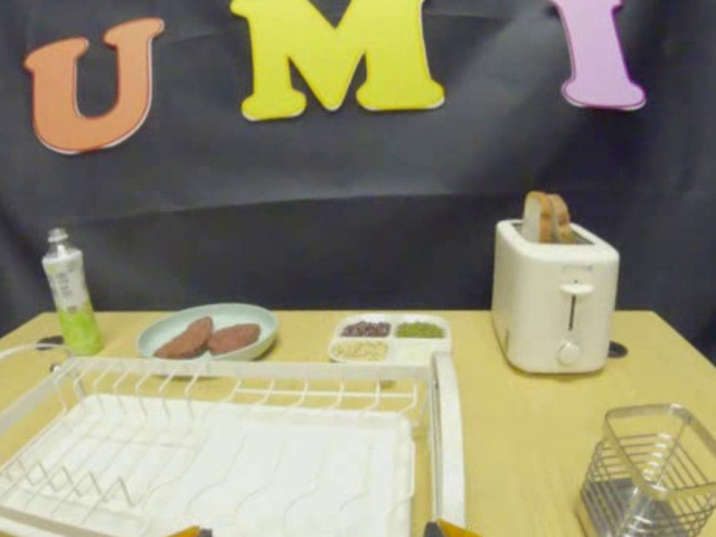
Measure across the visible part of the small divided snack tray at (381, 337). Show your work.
True span ~ 16.4 cm
Opposite edges: (331, 336), (451, 339)
Apparent span = sqrt((451 - 331)**2 + (339 - 336)**2) = 120 px
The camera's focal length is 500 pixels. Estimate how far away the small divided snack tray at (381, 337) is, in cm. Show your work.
Depth = focal length * true span / apparent span = 500 * 16.4 / 120 = 68.3 cm
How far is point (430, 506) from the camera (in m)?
0.362
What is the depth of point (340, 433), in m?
0.462
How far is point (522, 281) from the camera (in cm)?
53.0
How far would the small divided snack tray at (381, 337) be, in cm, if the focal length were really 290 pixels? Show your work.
Depth = focal length * true span / apparent span = 290 * 16.4 / 120 = 39.6 cm
